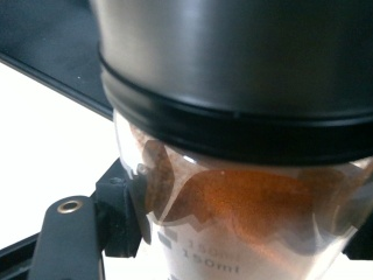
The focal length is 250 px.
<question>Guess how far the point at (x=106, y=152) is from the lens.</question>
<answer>approx. 26.9 centimetres</answer>
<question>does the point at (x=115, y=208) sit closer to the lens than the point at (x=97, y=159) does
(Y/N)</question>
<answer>Y</answer>
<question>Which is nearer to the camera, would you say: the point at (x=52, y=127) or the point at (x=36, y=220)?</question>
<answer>the point at (x=36, y=220)</answer>
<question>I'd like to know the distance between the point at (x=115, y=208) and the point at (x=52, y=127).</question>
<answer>approx. 24.2 centimetres</answer>
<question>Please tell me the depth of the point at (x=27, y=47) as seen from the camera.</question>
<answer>approx. 23.7 centimetres</answer>
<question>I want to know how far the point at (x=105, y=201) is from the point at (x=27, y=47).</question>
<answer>approx. 22.3 centimetres</answer>
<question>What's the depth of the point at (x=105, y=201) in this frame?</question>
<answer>approx. 7.5 centimetres</answer>
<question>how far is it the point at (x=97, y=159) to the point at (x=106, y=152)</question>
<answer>approx. 1.2 centimetres</answer>
